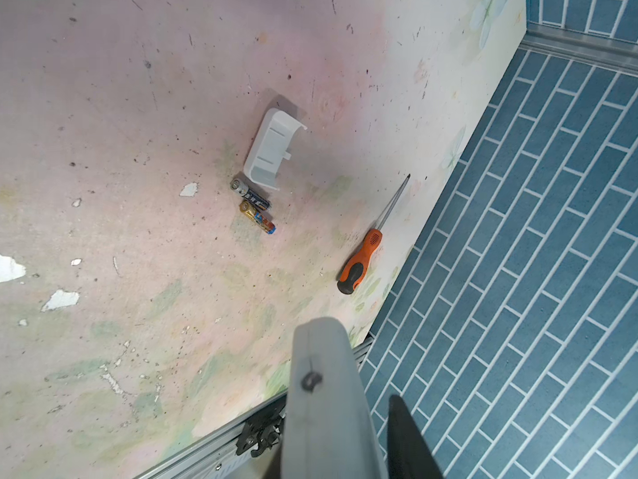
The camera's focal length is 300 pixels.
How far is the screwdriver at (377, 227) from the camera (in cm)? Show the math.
Real size ≈ 17.9 cm
Opposite edges: (342, 293), (400, 186)
Apparent size = √((400 - 342)² + (293 - 186)²) = 122 px
Depth = focal length × real size / apparent size = 300 × 17.9 / 122 = 44.0 cm
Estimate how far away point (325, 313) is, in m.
0.486
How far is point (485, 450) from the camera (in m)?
0.653
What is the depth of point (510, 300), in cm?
63.7
